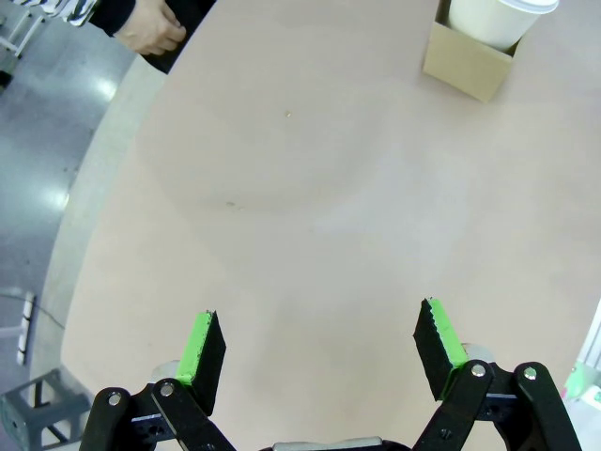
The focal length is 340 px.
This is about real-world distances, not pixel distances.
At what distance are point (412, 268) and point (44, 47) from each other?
268.5 centimetres

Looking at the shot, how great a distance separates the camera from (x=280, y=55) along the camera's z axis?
37.1cm

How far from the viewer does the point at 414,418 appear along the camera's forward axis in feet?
0.99

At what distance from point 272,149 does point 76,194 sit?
152.1 cm

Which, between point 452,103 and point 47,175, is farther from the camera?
point 47,175

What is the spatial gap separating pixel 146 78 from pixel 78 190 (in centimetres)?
63.7

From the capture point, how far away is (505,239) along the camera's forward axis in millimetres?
305

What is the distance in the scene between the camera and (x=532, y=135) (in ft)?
1.01

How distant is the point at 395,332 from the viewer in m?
0.32

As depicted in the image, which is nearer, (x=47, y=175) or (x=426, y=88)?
(x=426, y=88)

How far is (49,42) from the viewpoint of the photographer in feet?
5.42

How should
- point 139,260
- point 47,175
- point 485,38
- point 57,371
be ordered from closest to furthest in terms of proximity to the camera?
1. point 485,38
2. point 139,260
3. point 57,371
4. point 47,175

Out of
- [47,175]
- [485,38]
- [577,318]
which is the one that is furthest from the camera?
[47,175]

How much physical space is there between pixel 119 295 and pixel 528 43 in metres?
0.60

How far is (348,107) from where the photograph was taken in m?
0.35

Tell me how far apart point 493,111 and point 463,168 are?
8.1cm

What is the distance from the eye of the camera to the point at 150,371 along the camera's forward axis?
0.36 meters

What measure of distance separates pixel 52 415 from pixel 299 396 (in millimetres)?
1542

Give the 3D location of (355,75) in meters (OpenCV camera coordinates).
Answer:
(0.061, -0.173, 0.351)

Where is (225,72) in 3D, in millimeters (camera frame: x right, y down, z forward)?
(-92, -193, 382)

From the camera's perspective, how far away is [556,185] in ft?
0.98

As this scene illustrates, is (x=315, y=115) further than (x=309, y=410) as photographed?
Yes

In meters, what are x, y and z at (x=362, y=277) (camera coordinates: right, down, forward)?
(0.061, 0.046, 0.329)
